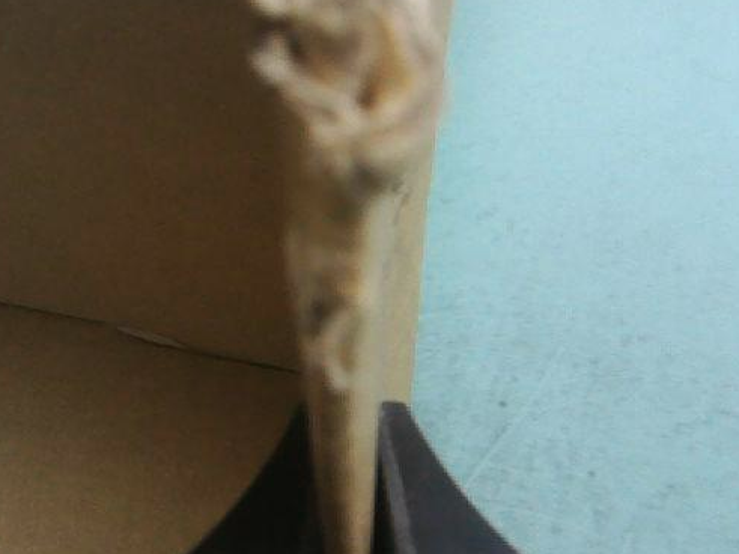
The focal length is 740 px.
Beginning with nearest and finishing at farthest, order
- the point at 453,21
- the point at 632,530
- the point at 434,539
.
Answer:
the point at 434,539
the point at 632,530
the point at 453,21

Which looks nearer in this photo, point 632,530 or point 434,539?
point 434,539

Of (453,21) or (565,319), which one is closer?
(565,319)

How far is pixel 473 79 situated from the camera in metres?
0.32

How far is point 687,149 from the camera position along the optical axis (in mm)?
294

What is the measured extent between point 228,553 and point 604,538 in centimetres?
16.8

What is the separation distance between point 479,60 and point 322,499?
269 millimetres

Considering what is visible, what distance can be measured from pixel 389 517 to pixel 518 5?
0.988ft

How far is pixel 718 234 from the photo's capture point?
272 mm

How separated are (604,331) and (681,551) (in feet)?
0.23

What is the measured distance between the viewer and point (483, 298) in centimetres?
25.9

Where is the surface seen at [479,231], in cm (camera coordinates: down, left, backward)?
(-1.7, -4.0, -27.5)

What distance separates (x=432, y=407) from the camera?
0.24m

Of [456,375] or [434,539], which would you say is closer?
[434,539]

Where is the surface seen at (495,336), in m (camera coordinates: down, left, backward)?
(0.020, -0.042, -0.251)

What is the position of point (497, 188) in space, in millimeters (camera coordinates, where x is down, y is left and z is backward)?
(-34, -49, -285)

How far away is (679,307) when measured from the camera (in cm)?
25.6

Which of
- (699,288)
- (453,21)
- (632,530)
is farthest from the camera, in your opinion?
(453,21)

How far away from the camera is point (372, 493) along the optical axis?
0.10 m

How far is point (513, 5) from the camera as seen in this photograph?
0.34 meters

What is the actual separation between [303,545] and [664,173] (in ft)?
0.82

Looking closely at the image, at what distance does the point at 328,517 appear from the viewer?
0.286ft
